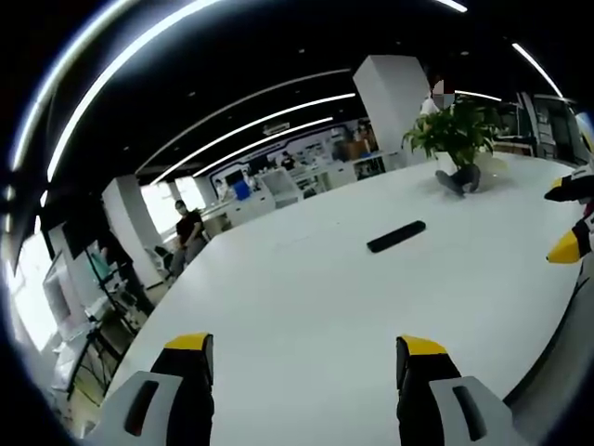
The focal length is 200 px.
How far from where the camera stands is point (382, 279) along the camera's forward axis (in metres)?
0.31

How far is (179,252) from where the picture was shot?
7.089 ft

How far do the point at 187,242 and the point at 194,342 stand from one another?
102.47 inches

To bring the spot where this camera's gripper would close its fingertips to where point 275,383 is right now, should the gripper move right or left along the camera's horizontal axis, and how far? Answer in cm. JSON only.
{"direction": "left", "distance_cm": 3.8}

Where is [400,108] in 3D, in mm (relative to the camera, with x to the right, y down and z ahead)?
(1407, -1976, 2243)

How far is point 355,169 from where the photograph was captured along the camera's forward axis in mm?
2643

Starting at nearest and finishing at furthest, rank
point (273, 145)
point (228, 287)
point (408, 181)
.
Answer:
1. point (228, 287)
2. point (408, 181)
3. point (273, 145)

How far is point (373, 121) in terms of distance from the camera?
2959 mm

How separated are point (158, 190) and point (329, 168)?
398.6cm

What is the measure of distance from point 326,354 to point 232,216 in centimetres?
272.5

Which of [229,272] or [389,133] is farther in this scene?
[389,133]

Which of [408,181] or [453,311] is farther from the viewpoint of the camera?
[408,181]

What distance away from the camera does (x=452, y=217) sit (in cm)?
38.3

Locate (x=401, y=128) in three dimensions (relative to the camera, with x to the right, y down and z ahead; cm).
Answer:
(141.5, -165.9, 237.7)

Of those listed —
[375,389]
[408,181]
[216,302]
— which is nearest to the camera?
[375,389]

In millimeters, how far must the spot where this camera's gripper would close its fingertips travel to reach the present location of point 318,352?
141

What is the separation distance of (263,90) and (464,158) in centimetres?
349.4

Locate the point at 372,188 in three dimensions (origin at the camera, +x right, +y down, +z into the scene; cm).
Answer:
(30.7, -23.8, 87.0)

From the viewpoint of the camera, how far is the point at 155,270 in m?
2.83

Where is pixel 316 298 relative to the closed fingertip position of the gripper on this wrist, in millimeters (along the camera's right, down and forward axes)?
(17, 53, 204)

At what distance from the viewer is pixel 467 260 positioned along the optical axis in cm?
25.2

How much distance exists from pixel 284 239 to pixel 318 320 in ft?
1.32

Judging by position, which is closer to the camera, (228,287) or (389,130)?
(228,287)

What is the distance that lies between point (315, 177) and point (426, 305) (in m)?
2.67

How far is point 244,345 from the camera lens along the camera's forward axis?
27.2 cm

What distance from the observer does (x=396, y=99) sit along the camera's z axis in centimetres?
219.6

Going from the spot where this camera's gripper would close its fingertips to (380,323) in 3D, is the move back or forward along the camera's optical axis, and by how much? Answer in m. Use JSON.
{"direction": "forward", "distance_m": 0.107}
